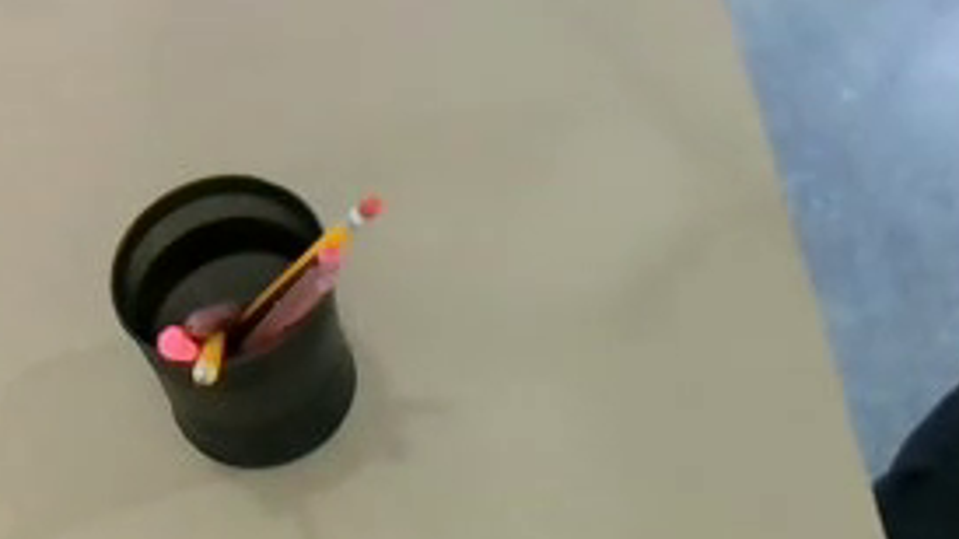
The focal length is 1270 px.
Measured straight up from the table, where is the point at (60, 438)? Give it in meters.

0.000

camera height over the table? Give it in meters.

0.493

